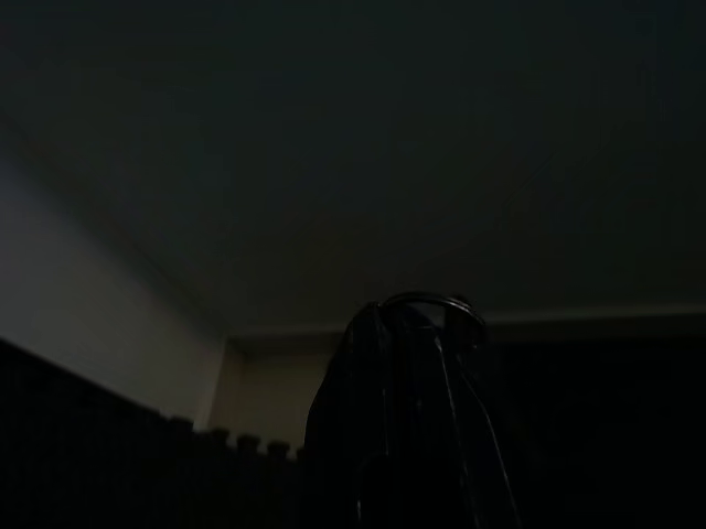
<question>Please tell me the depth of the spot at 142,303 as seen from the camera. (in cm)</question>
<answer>It's about 70.1 cm away.</answer>
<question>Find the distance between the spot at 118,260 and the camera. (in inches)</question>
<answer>Close to 26.6 in.</answer>
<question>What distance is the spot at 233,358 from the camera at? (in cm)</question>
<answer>About 84.0 cm.</answer>
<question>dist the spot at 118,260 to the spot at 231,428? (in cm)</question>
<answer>About 34.7 cm, straight-line.</answer>
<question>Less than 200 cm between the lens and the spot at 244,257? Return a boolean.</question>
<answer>True</answer>
